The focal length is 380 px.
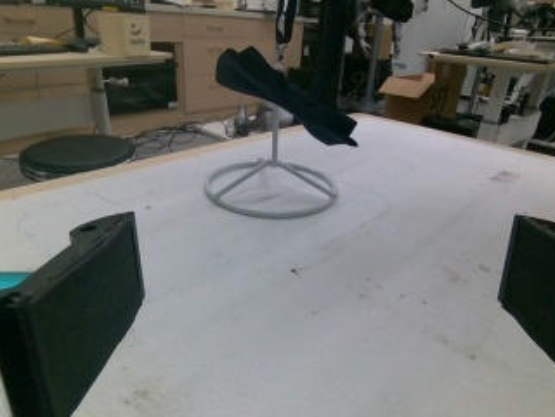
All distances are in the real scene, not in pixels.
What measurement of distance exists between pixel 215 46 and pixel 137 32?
57.70 inches

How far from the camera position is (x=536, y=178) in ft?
1.562

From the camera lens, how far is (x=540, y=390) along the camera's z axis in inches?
7.44

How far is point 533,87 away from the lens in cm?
241.5

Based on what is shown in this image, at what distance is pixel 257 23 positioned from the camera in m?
2.993

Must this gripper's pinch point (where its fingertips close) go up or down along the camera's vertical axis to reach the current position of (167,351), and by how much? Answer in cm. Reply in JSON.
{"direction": "down", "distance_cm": 6.8}

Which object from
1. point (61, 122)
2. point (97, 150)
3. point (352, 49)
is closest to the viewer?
point (97, 150)

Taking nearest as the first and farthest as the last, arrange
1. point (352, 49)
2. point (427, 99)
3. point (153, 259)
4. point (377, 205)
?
point (153, 259) → point (377, 205) → point (427, 99) → point (352, 49)

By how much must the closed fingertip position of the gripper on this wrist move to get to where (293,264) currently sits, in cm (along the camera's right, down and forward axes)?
(0.1, 3.4, 16.3)

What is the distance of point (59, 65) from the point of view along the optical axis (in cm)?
125.2

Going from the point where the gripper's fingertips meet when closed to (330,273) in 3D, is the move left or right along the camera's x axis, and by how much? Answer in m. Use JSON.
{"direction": "right", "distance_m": 0.027}

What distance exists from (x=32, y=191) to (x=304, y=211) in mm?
270

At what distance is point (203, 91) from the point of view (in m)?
2.920

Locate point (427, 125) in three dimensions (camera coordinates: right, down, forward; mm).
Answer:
(857, -470, 2133)

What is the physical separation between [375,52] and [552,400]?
352.8 cm

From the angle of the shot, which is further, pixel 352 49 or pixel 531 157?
pixel 352 49

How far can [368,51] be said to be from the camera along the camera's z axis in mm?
3406

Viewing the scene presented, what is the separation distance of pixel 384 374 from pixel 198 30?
290.8 cm

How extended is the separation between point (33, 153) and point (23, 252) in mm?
969

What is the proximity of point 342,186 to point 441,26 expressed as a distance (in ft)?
12.306

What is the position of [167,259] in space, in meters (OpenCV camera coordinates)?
(-0.080, 0.037, 0.274)

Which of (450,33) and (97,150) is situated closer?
(97,150)

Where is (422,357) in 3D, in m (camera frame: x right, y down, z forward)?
(0.080, 0.082, 0.205)

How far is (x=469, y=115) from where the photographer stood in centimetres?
322.8

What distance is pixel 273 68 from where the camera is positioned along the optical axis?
0.889 feet

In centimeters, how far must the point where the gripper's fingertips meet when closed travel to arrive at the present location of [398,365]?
12.6
